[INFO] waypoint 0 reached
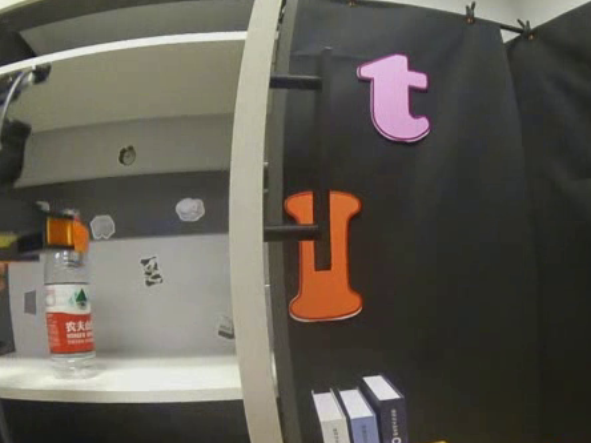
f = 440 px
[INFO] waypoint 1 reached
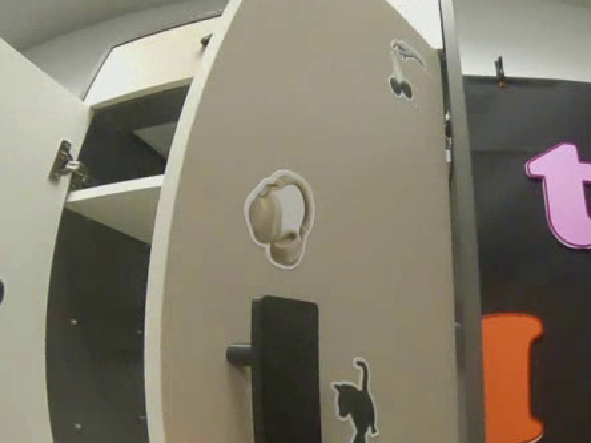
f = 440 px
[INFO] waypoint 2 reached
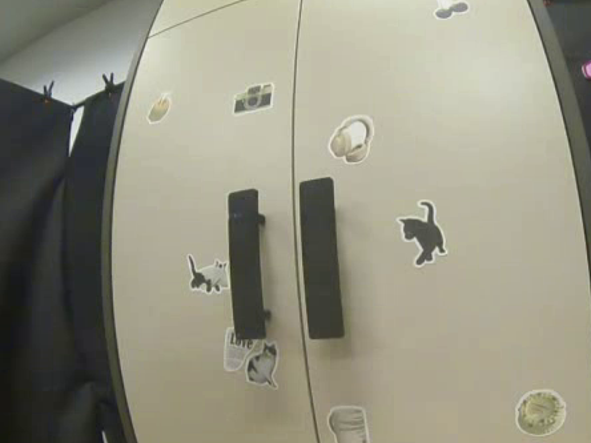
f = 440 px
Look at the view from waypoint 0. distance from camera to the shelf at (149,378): 490 mm
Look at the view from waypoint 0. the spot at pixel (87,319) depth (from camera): 526 mm
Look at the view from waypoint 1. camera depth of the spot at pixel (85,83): 590 mm
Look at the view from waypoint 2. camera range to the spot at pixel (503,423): 272 mm
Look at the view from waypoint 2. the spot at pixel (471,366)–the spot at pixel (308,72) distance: 350 mm
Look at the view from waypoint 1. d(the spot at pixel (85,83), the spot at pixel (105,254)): 307 mm
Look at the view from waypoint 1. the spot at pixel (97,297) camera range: 603 mm
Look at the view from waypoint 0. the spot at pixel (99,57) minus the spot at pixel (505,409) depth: -357 mm
